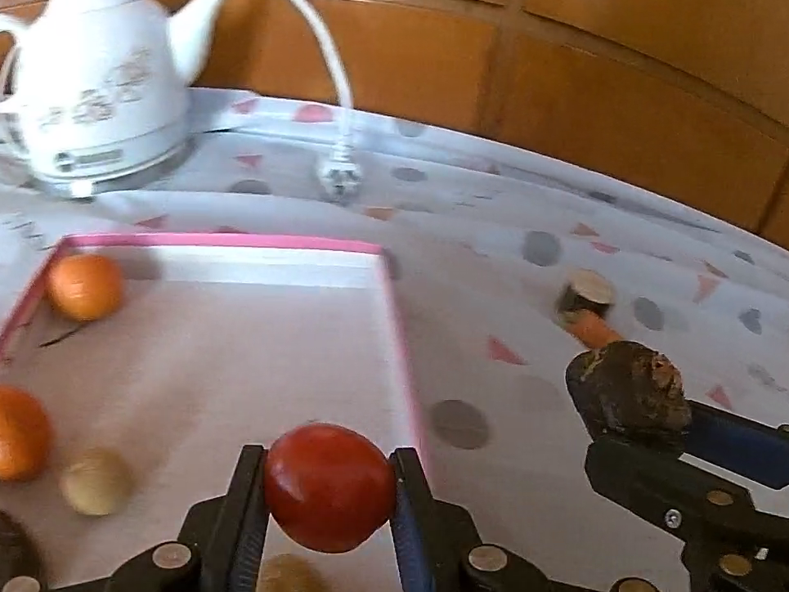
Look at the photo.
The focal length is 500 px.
Which has the larger distance to the camera, the tangerine at (5, 431) or the white ceramic kettle at (105, 65)? the white ceramic kettle
how far is it the pink-rimmed shallow tray at (237, 338) to the tangerine at (5, 431) 0.127m
Length of the straight line joining the red tomato at (328, 482) and the white ceramic kettle at (105, 65)? 0.342m
How far does the camera sit from the red tomato at (328, 482)? 0.102m
